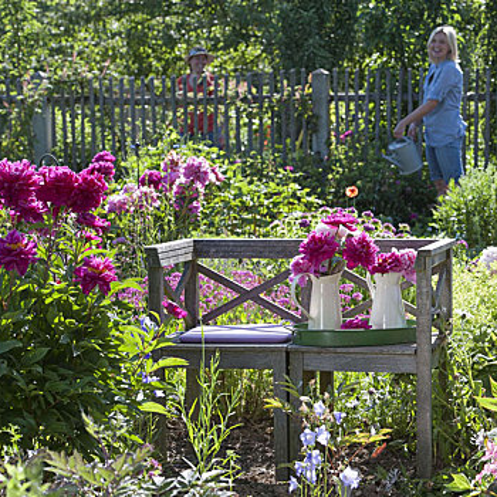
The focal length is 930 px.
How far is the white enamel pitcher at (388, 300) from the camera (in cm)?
346.7
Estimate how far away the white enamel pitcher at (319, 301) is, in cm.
345.8
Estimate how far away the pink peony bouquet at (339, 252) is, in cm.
336.3
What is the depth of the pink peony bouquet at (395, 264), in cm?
343.0
